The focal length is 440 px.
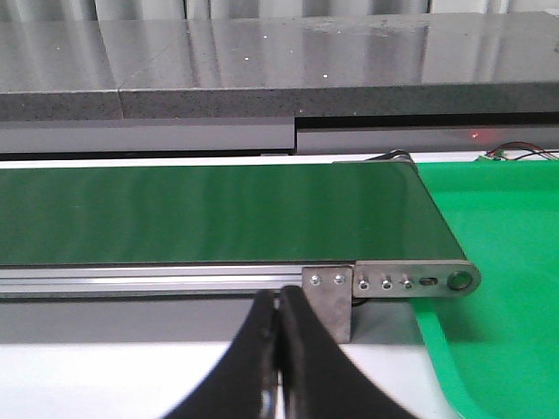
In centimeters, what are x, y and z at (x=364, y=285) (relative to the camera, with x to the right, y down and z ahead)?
(5.6, 5.0, 29.6)

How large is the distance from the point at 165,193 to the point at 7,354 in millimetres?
163

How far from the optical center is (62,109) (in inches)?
22.32

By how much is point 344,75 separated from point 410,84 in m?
0.089

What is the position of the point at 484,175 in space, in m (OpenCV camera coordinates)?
(0.225, -0.038, 0.495)

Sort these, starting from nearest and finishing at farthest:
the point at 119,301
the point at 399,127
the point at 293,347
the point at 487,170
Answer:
the point at 293,347
the point at 119,301
the point at 487,170
the point at 399,127

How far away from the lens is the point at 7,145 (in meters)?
0.606

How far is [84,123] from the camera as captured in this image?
0.587m

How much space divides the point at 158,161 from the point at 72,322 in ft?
0.973

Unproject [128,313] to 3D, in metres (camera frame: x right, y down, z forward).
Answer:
(-0.121, 0.083, 0.358)

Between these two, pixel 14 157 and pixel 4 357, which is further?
pixel 14 157

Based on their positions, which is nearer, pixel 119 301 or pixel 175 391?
pixel 175 391

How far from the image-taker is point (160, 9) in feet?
3.658

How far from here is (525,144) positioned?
595 millimetres

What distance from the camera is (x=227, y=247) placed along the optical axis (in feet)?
1.024

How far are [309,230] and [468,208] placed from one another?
0.756 feet

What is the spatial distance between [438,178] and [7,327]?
17.01 inches

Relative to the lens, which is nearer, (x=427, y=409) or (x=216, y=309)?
(x=427, y=409)

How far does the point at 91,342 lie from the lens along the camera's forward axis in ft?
1.091

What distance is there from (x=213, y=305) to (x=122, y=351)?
0.246ft

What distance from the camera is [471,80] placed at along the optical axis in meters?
0.560

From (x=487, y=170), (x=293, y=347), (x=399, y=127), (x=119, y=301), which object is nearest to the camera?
(x=293, y=347)

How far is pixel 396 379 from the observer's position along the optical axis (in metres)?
0.300
